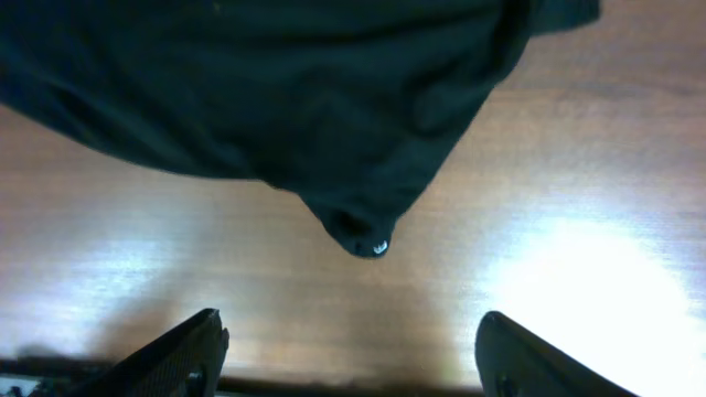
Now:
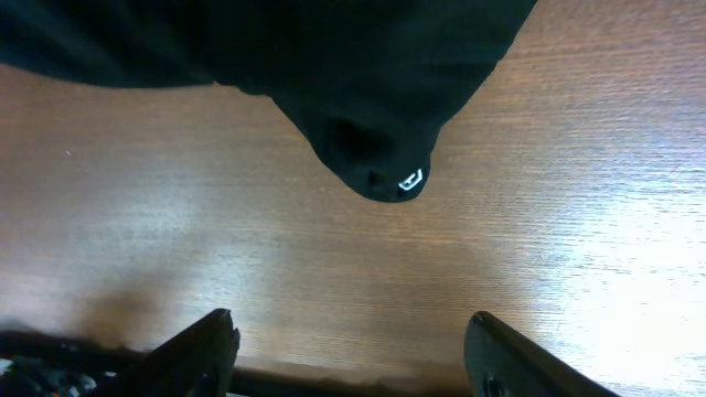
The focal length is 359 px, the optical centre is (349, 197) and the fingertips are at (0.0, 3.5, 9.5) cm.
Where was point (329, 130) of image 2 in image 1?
[334, 217]
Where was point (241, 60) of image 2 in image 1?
[275, 173]
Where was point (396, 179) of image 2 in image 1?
[372, 246]
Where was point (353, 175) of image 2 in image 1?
[347, 244]
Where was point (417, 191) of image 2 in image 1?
[384, 253]
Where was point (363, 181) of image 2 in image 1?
[353, 247]
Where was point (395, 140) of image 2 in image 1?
[373, 225]
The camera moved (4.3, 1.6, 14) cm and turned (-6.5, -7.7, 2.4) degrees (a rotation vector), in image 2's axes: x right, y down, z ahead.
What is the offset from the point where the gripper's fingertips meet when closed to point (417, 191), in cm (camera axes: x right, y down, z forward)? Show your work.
Same point in image 1: (384, 253)
Lens distortion: small
Corrected for the turn = (384, 253) rotated by (6.5, 7.7, -2.4) degrees = (435, 210)
Disparity in y = 210 - 191 = 19 px
Pixels from centre = 210 - 197 = 13 px
Depth = (focal length · move down - pixels from centre · move ahead) / disparity = (359 · 1.6 - 13 · 14) / 19 = (574.4 - 182) / 19 = 392.4 / 19 = 20.7 cm
Right of the camera = (x - centre x) · depth / focal length = (417 - 349) · 20.7 / 359 = 3.9 cm
Down from the camera = (y - centre y) · depth / focal length = (191 - 197) · 20.7 / 359 = -0.3 cm
From the fingertips = (right, down, depth) - fingertips = (3.9, -0.3, 20.7) - (0.0, 3.5, 9.5) = (3.9, -3.8, 11.2) cm
Between the fingers? no
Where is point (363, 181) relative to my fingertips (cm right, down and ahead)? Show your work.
Same point in image 1: (353, 247)
Lens distortion: small
Corrected for the turn = (353, 247) rotated by (6.5, 7.7, -2.4) degrees = (403, 205)
Disparity in x = 403 - 363 = 40 px
Pixels from centre = 403 - 349 = 54 px
Depth = (focal length · move right - pixels from centre · move ahead) / disparity = (359 · 4.3 - 54 · 14) / 40 = (1543.7 - 756) / 40 = 787.7 / 40 = 19.7 cm
Right of the camera = (x - centre x) · depth / focal length = (363 - 349) · 19.7 / 359 = 0.8 cm
Down from the camera = (y - centre y) · depth / focal length = (181 - 197) · 19.7 / 359 = -0.9 cm
From the fingertips = (right, down, depth) - fingertips = (0.8, -0.9, 19.7) - (0.0, 3.5, 9.5) = (0.8, -4.4, 10.2) cm
Between the fingers? no
